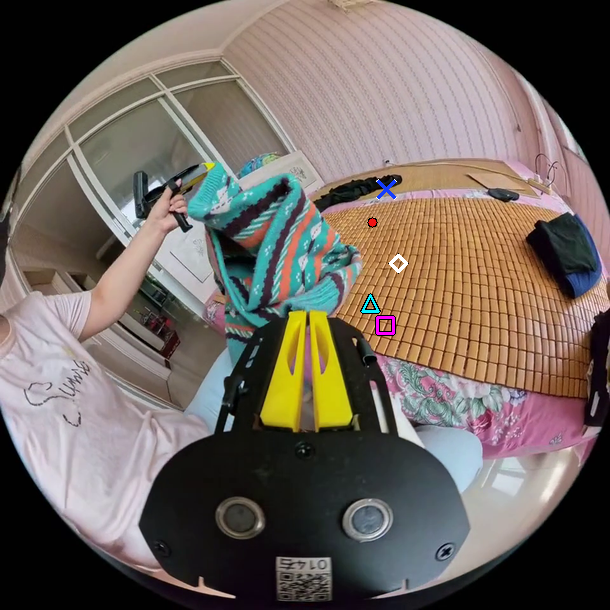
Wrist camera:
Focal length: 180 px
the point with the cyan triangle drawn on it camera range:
52.6 cm.
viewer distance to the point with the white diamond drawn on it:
56.3 cm.
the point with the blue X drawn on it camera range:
103.0 cm.
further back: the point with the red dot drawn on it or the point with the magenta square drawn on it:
The point with the red dot drawn on it.
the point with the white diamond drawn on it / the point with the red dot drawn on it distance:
39.5 cm.
